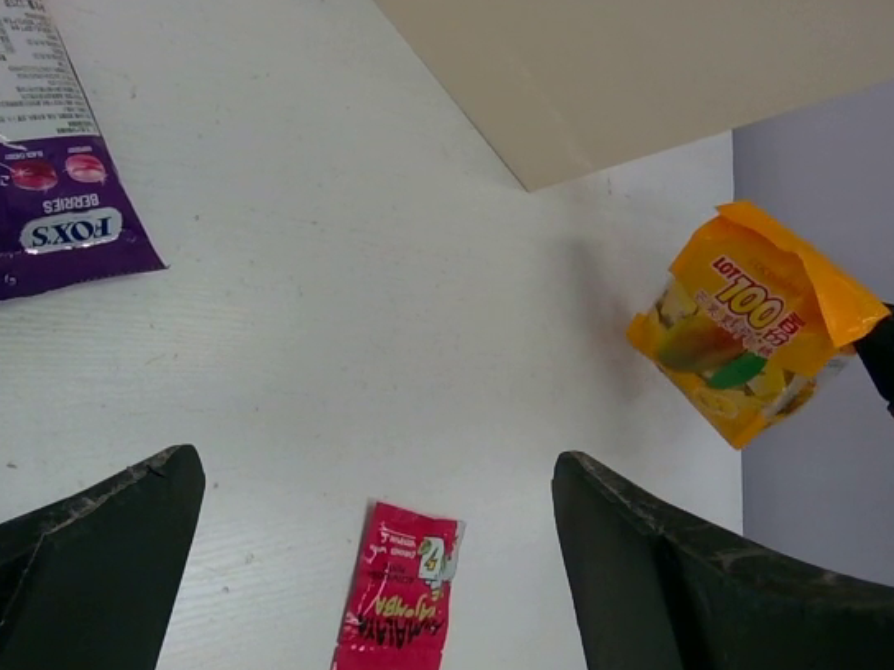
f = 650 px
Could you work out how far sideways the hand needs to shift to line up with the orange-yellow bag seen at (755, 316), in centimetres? right 25.9 cm
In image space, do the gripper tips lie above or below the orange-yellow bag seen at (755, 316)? below
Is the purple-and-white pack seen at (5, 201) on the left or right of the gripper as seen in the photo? left
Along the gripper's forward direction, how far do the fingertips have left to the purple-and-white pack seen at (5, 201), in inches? about 5.1 in
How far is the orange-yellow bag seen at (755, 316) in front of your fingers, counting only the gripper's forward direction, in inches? about 9.9 in
